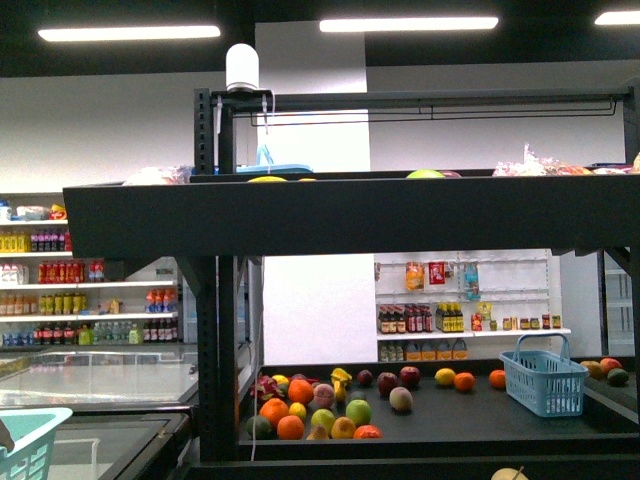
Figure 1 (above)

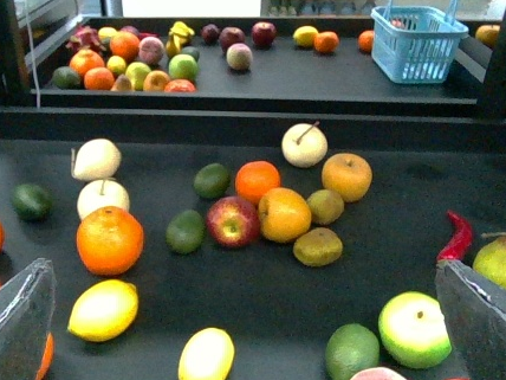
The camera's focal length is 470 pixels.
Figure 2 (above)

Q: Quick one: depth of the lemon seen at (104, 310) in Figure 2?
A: 22.7 in
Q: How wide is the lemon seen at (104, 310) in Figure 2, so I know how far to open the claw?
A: 3.0 in
